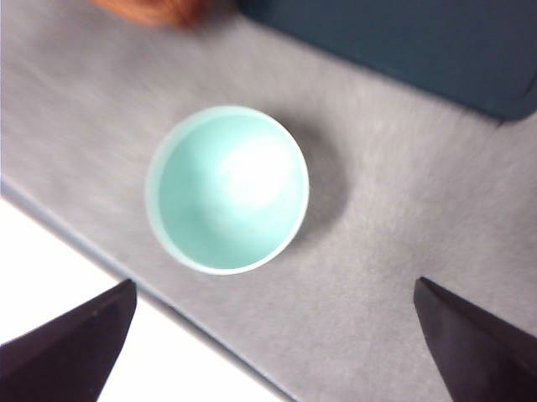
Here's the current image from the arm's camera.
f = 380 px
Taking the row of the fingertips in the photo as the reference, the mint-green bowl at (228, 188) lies above it.
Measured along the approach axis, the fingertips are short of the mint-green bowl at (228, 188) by 21 cm.
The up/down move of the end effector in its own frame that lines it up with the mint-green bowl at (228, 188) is 4 cm down.
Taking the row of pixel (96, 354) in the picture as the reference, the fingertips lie above it.
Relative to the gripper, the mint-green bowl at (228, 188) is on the left.
